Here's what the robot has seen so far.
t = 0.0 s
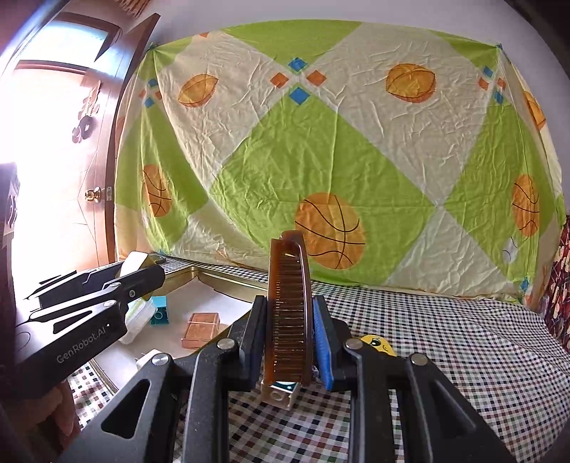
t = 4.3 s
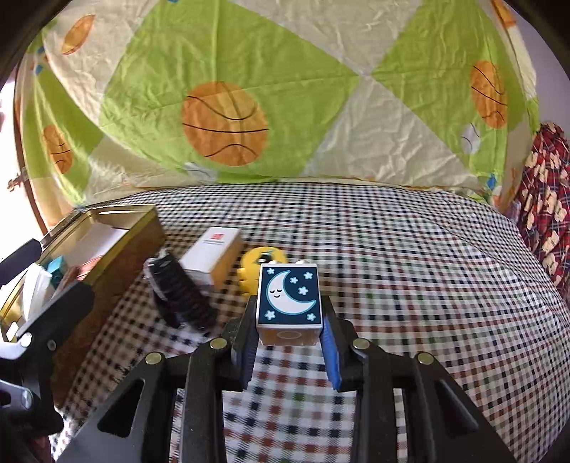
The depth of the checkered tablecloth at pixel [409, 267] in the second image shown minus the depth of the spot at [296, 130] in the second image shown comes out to -107 millimeters.
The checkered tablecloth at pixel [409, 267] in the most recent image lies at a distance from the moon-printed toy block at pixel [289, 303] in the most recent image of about 175 millimeters.
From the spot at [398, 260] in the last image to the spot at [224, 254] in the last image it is 187 millimeters.
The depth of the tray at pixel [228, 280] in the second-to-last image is 393 millimeters.
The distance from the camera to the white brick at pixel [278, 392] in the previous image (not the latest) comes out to 166 millimeters.
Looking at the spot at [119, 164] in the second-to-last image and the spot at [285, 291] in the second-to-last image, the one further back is the spot at [119, 164] in the second-to-last image.
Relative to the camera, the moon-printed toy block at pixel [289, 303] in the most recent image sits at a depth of 101 millimeters.
